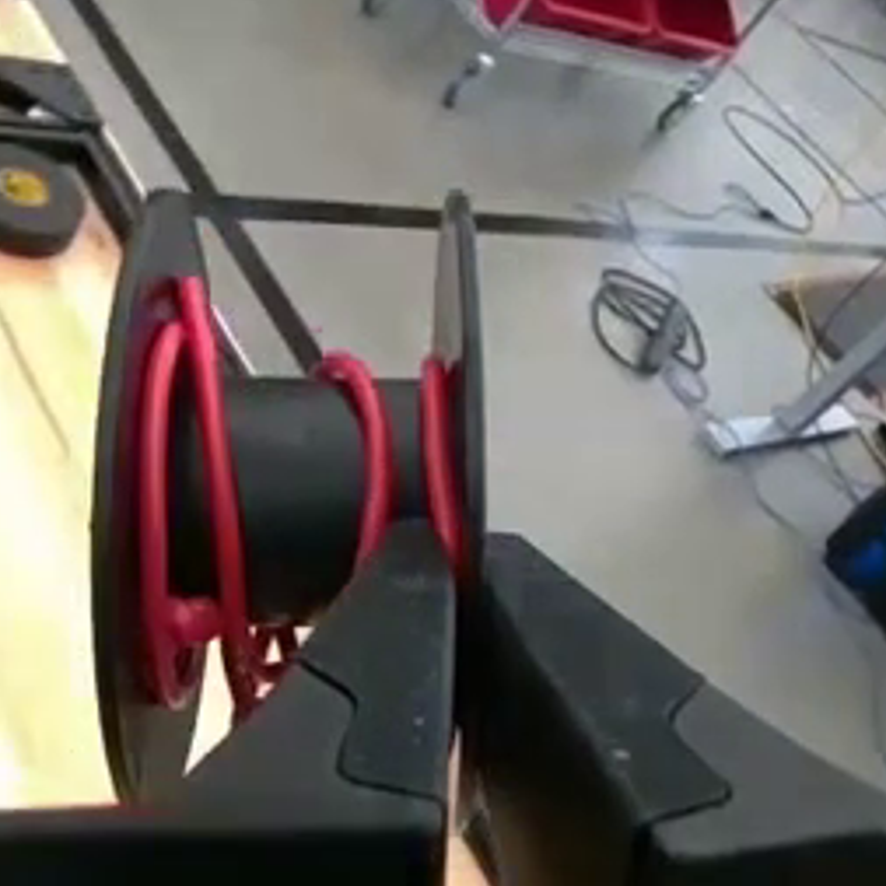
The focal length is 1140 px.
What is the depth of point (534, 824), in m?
0.078
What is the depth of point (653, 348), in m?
2.687
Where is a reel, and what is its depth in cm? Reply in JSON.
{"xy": [260, 474], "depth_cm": 11.6}
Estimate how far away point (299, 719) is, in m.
0.067
